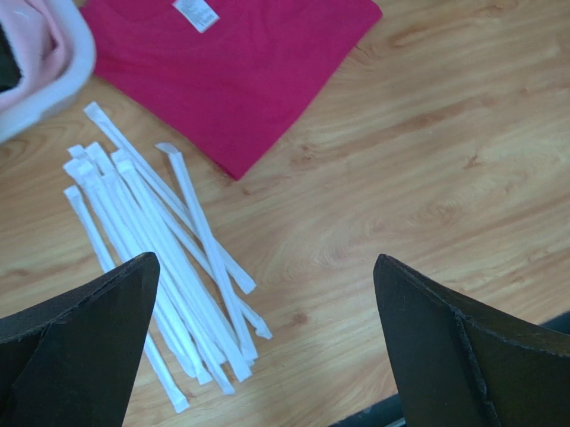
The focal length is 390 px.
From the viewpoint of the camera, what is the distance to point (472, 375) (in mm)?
80

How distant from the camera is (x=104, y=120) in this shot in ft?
1.20

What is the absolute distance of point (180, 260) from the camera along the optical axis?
36.8 centimetres

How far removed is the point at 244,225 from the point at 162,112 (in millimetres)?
135

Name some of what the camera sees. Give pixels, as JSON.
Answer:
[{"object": "wrapped straws", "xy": [164, 256]}]

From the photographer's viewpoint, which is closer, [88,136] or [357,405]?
[88,136]

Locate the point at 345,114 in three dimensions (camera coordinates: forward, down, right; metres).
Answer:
(0.420, -0.107, 0.065)

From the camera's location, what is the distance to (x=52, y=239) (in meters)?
0.35

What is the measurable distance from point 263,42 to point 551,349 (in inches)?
14.91

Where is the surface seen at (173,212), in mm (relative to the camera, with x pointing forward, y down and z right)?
(377, -2, -111)

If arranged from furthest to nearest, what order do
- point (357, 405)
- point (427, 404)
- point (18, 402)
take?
point (357, 405)
point (427, 404)
point (18, 402)

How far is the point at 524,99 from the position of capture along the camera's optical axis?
1.525ft

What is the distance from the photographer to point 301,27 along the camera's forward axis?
39.3 cm

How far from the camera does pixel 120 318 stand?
0.359ft

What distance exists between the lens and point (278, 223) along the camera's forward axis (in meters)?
0.40

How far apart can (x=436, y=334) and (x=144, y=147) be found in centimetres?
34.5

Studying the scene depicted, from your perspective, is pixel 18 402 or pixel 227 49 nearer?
pixel 18 402

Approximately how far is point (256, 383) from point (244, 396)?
17 millimetres
